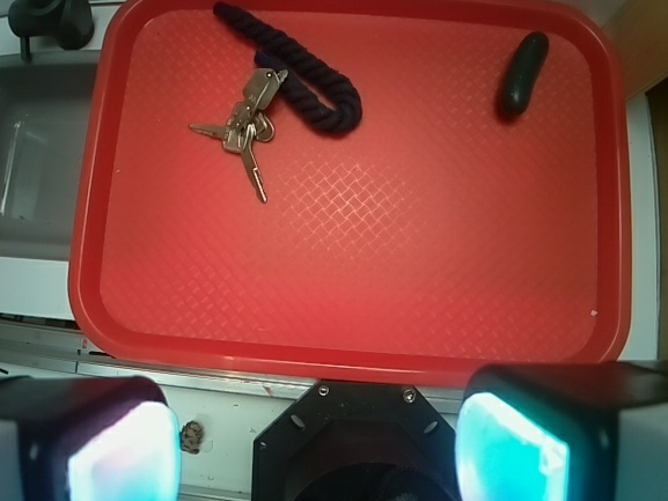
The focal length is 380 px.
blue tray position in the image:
no blue tray visible
silver keys pixel:
(246, 124)
the spot at (376, 420) distance from viewpoint:
26.3 centimeters
